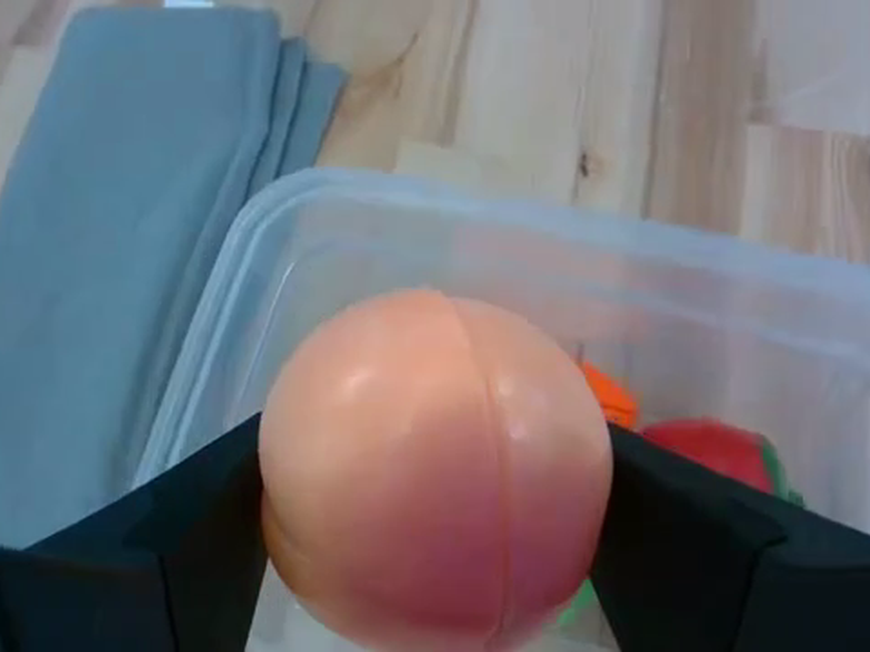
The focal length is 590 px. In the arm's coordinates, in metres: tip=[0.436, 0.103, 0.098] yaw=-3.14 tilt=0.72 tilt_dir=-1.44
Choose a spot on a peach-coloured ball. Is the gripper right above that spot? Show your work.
Peach-coloured ball: pixel (435, 460)
Where the gripper would land: (413, 435)
Error right in the picture ≈ 0.004 m
Error up in the picture ≈ -0.010 m
Picture right, in the arm's axes = (cos(yaw), sin(yaw)) = (cos(-3.14), sin(-3.14)) = (-1.000, -0.002)
Picture up, in the arm's axes = (-sin(yaw), cos(yaw)) = (0.002, -1.000)
Move = error right × picture right + error up × picture up = 0.004 × (-1.000, -0.002) + (-0.010) × (0.002, -1.000) = (-0.004, 0.010) m
Goal = tip + move = (0.436, 0.103) + (-0.004, 0.010) = (0.432, 0.113) m
Length of the move = √((-0.004)² + 0.010²) = 0.011 m
Lined up (within 0.02 m)? 0.011 < 0.02, so yes
